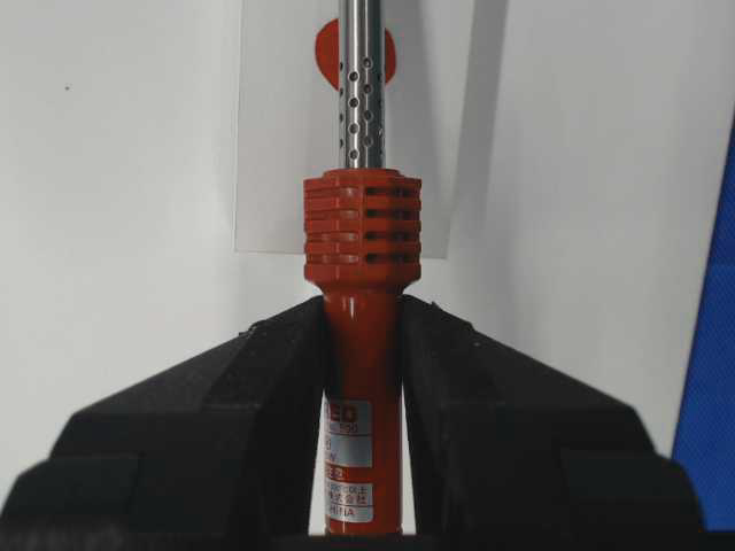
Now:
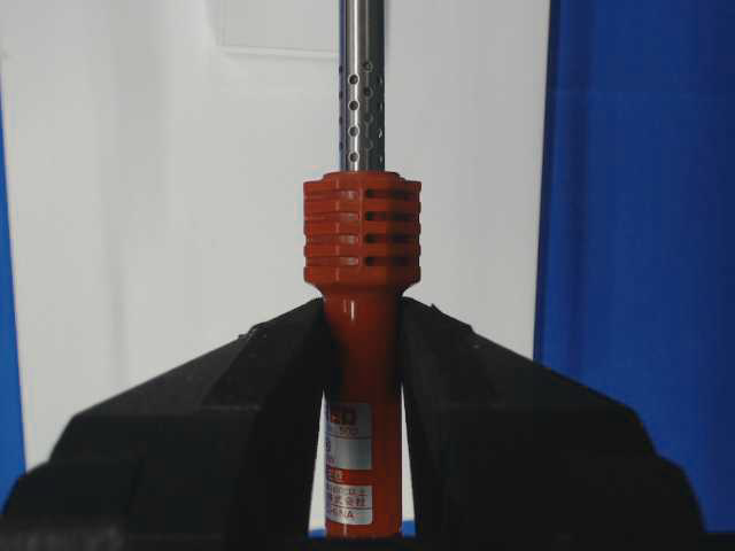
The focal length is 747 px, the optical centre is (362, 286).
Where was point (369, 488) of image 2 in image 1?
moved
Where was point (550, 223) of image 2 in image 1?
[686, 442]
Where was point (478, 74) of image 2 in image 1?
[609, 257]
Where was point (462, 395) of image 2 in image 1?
on the gripper
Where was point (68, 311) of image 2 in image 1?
out of view
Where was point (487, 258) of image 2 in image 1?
hidden
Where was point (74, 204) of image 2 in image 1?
[25, 443]
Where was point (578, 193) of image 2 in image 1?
[729, 403]
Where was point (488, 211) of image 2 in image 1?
hidden
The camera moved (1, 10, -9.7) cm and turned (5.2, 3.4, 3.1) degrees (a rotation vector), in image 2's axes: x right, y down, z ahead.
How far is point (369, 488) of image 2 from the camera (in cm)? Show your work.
Same point in image 1: it moved, so can't triangulate
Estimated depth ≈ 15.1 cm
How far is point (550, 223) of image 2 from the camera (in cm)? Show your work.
Same point in image 1: (686, 442)
Lens distortion: small
With the camera's turn undone = (686, 442) rotated by (-5.2, -3.4, -3.1) degrees = (651, 493)
Shift in y = 493 - 223 = 270 px
Pixels from centre = 493 - 286 = 207 px
Depth = (focal length * move down - pixels from centre * move ahead) / shift = (747 * 10 - 207 * (-9.7)) / 270 = (7470 - (-2007.9)) / 270 = 9477.9 / 270 = 35.1 cm
